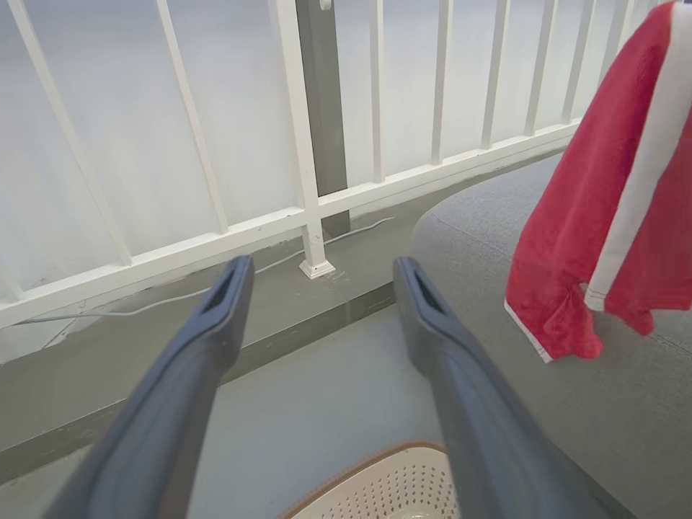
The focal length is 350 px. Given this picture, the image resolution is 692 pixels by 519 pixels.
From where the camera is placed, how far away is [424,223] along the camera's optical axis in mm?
627

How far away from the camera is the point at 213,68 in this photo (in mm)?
762

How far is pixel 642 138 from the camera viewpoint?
0.715 ft

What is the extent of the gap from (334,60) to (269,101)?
0.188m

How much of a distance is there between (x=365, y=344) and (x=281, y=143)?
0.571 meters

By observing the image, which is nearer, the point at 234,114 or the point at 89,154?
the point at 89,154

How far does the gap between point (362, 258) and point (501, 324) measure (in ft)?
1.546

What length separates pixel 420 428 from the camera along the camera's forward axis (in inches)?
24.67

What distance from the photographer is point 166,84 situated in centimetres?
72.1

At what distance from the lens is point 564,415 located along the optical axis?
466 mm

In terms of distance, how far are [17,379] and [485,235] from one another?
920 mm

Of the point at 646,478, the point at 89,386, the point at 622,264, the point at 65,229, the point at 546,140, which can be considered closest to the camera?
the point at 622,264

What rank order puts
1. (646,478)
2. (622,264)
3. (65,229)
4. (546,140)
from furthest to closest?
1. (546,140)
2. (65,229)
3. (646,478)
4. (622,264)

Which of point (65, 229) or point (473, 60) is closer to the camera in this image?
point (65, 229)

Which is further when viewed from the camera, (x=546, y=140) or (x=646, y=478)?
(x=546, y=140)

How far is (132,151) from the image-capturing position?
74.9 cm

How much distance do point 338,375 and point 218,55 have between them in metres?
0.756

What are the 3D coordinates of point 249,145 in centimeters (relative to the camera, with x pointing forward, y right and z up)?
(89.1, -25.6, 29.9)

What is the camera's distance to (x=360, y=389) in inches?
27.27

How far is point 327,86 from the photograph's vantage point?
0.875 metres

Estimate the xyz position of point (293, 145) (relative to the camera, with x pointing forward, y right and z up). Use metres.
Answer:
(0.710, -0.109, 0.235)

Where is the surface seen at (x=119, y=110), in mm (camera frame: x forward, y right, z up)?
(698, -493, 325)

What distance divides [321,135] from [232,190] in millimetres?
283
